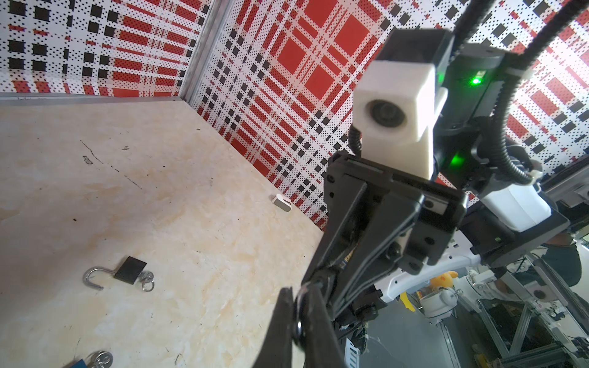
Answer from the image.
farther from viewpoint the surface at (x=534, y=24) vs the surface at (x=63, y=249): The surface at (x=534, y=24).
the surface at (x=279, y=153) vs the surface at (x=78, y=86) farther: The surface at (x=279, y=153).
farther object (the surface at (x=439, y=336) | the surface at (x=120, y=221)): The surface at (x=439, y=336).
